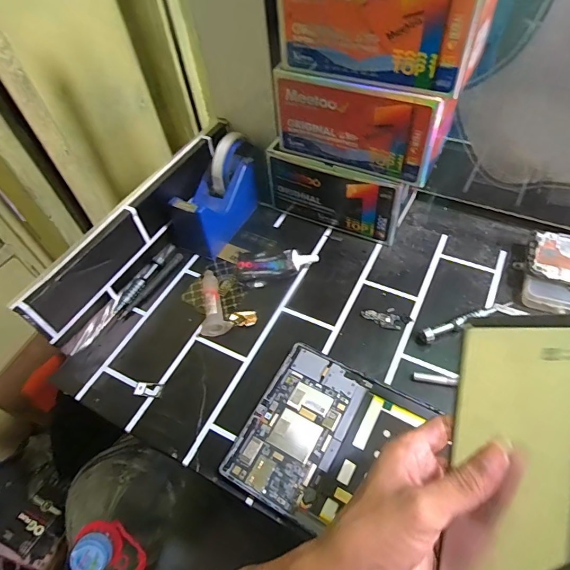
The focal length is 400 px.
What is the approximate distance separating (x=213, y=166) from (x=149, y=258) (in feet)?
0.47

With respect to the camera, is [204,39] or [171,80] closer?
[204,39]

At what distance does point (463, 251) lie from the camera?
496mm

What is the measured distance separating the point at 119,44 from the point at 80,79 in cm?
12.8

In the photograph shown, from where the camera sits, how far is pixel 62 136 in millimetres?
715

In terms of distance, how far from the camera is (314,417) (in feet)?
1.25

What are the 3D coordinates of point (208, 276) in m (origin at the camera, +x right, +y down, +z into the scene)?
(-0.094, -0.011, 0.486)

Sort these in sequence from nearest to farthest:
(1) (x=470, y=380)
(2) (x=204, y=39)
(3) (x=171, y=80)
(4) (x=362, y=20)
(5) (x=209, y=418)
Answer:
(1) (x=470, y=380)
(4) (x=362, y=20)
(5) (x=209, y=418)
(2) (x=204, y=39)
(3) (x=171, y=80)

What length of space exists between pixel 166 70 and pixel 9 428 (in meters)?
0.98

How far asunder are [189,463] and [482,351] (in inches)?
10.67

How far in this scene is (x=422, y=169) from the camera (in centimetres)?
41.3

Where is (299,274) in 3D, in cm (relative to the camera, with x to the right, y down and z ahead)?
(1.7, -1.3, 48.9)

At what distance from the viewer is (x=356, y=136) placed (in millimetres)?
424

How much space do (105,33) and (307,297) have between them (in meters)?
0.72

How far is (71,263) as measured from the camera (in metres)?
0.41

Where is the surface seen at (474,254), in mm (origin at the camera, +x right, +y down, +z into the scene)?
(234, -38, 491)

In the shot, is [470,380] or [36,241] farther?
[36,241]

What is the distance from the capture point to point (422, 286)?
468 millimetres

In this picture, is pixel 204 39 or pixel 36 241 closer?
pixel 204 39

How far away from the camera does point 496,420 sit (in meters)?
0.25

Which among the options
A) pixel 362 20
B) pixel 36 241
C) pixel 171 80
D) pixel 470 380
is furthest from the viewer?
pixel 36 241

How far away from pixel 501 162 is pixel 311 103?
235mm

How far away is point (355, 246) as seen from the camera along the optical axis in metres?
0.51
